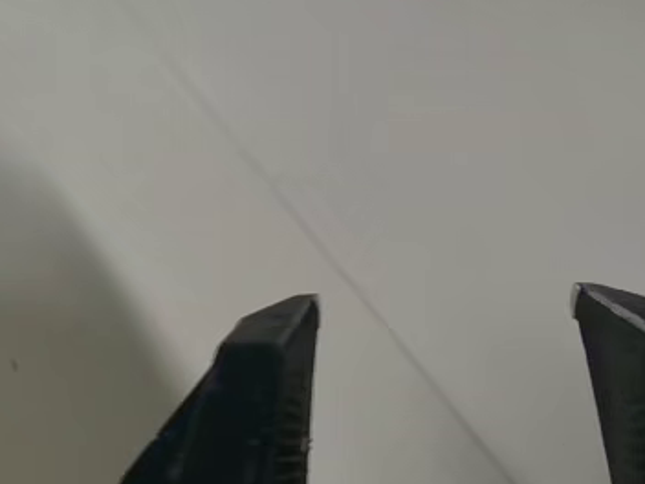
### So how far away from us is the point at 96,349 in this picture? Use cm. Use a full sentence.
The estimated depth of the point at 96,349 from the camera is 22 cm.

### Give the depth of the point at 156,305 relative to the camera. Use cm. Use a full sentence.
In camera coordinates, the point at 156,305 has a depth of 23 cm.

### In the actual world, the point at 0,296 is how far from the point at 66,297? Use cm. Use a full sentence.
The estimated distance from the point at 66,297 to the point at 0,296 is 2 cm.

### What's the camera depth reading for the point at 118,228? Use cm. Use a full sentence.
Seen from the camera, the point at 118,228 lies at a depth of 25 cm.

